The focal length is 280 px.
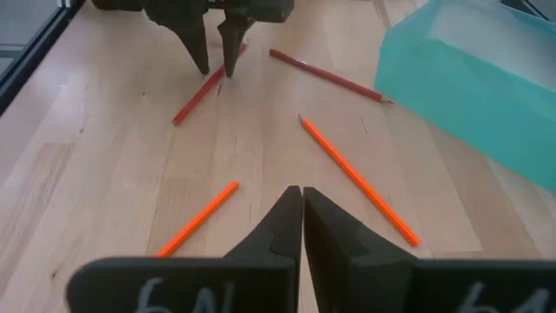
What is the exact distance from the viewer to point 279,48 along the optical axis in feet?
1.310

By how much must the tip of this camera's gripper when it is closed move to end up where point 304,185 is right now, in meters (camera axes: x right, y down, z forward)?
(0.015, 0.010, 0.160)

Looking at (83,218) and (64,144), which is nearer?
(83,218)

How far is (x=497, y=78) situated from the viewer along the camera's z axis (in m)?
0.380

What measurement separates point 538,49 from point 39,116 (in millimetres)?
615

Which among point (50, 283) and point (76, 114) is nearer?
point (50, 283)

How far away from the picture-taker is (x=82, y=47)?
385 millimetres

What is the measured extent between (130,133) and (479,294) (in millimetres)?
323

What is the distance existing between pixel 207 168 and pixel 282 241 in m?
0.223

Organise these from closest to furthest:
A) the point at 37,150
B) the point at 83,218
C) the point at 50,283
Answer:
1. the point at 50,283
2. the point at 83,218
3. the point at 37,150

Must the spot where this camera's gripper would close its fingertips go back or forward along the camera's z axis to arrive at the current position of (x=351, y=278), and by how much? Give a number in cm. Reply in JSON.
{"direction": "back", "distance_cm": 5.2}

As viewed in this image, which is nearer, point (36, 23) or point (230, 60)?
point (230, 60)

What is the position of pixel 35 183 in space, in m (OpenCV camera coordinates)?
(-0.226, 0.025, 0.260)

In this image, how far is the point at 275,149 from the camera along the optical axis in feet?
0.960

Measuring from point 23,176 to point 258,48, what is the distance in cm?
30.4

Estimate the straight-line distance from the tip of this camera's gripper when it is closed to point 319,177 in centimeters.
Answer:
16.9

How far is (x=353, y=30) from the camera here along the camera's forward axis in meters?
0.432

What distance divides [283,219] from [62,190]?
10.59 inches

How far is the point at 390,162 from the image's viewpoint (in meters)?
0.289

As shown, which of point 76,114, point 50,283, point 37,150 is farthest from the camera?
point 76,114

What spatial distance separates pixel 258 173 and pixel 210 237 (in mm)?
75

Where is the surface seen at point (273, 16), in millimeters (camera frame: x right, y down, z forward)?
(-5, -136, 276)

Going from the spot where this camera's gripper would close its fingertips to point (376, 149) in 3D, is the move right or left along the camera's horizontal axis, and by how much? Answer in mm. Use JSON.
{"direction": "right", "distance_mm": 94}

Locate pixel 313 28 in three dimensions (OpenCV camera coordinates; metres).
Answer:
(0.054, -0.196, 0.433)

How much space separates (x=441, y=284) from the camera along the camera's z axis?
35 millimetres

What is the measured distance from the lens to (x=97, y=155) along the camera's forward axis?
28.1cm

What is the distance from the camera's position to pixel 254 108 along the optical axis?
1.075ft
